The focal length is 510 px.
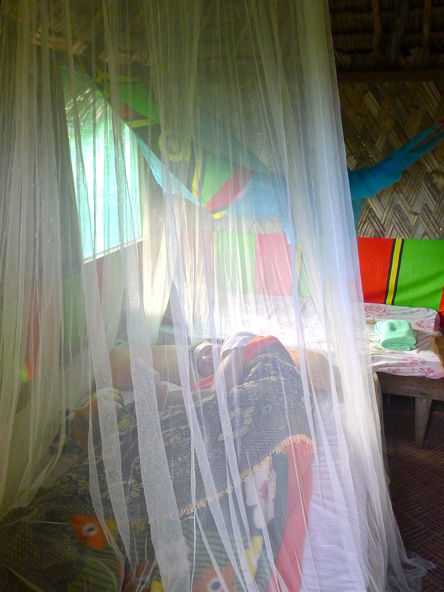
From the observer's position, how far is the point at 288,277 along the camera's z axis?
149 cm

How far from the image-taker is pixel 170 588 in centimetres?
118

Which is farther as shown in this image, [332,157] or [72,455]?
[72,455]

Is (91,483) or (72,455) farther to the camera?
(72,455)

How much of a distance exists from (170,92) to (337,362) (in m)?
0.87

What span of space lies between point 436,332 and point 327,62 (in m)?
2.16

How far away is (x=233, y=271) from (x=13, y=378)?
793mm

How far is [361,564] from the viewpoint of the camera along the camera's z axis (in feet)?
4.34

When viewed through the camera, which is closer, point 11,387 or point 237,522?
point 237,522

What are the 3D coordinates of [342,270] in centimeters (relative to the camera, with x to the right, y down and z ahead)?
(34, -7, 145)

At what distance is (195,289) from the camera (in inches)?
53.5

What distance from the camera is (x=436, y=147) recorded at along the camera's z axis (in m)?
3.25

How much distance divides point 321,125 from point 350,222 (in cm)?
28

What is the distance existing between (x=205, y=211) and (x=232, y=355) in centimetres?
41

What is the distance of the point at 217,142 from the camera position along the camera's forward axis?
1.42 m

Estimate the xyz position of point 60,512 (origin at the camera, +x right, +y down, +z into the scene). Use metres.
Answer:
(-0.45, 0.61, 1.41)

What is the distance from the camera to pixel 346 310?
1459 millimetres

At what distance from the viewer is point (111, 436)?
52.1 inches

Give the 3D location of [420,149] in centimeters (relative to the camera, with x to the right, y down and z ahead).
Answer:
(108, -80, 280)

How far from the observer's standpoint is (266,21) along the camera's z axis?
1.40 meters

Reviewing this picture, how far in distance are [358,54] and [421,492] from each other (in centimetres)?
250
